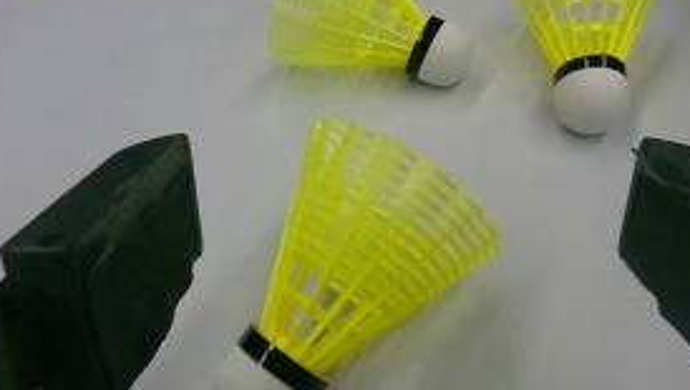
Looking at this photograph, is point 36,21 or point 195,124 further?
point 36,21

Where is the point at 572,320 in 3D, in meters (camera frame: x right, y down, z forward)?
(0.069, 0.038, 0.162)

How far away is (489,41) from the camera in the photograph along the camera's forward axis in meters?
0.26

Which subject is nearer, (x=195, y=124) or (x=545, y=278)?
(x=545, y=278)

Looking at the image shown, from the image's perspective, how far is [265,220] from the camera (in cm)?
20.0

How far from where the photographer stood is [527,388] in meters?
0.15

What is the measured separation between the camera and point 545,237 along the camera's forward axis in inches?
7.15

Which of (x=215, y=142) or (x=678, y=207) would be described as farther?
(x=215, y=142)

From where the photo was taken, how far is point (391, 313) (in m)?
0.16

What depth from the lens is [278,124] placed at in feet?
0.76

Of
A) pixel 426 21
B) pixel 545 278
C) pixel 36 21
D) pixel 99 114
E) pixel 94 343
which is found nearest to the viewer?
pixel 94 343

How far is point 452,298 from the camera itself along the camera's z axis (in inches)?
6.75

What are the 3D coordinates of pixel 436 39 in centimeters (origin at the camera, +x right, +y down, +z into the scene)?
(3.7, -6.3, 21.8)

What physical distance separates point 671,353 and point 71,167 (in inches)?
8.90

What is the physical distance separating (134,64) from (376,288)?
186 millimetres

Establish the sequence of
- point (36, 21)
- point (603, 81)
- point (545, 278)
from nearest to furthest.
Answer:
1. point (545, 278)
2. point (603, 81)
3. point (36, 21)

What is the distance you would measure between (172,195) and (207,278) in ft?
0.33

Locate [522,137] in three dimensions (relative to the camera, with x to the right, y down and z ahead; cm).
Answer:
(7.1, -2.3, 21.3)

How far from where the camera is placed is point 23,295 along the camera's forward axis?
0.07m

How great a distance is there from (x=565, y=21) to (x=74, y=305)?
0.654ft

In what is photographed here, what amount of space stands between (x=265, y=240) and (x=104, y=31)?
174mm

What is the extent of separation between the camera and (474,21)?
0.873 feet

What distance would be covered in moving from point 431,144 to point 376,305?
84 millimetres
